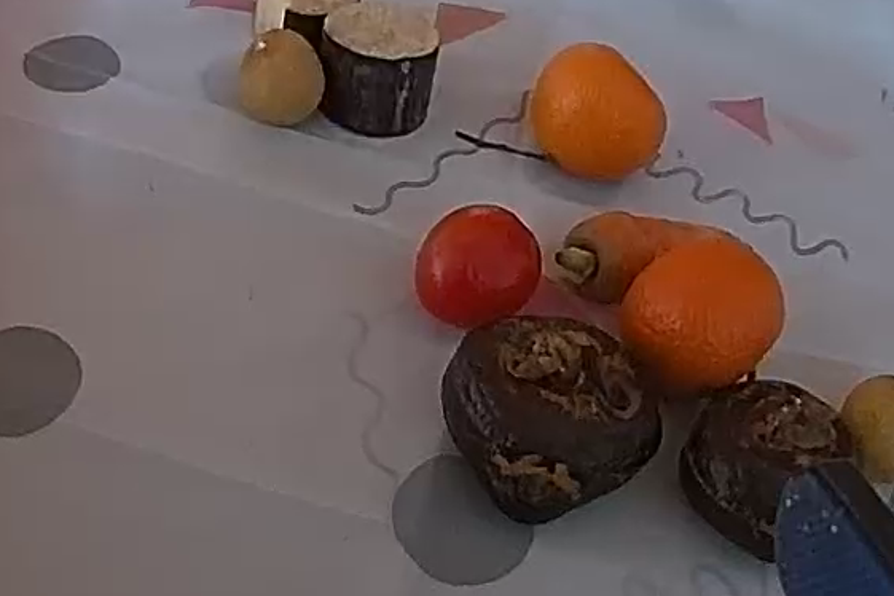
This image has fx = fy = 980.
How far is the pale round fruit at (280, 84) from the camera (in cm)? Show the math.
True span ≈ 2.8 cm
Edges: (280, 27), (280, 125)
Span in pixels = 125 - 27 = 98 px
Depth = focal length * true span / span in pixels = 980 * 2.8 / 98 = 28.0 cm
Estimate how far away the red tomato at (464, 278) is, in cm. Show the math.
True span ≈ 3.1 cm
Edges: (430, 313), (522, 221)
Span in pixels = sqrt((522 - 430)^2 + (313 - 221)^2) = 130 px
Depth = focal length * true span / span in pixels = 980 * 3.1 / 130 = 23.4 cm
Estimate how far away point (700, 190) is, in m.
0.28
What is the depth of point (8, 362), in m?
0.21
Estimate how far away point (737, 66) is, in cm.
33.0
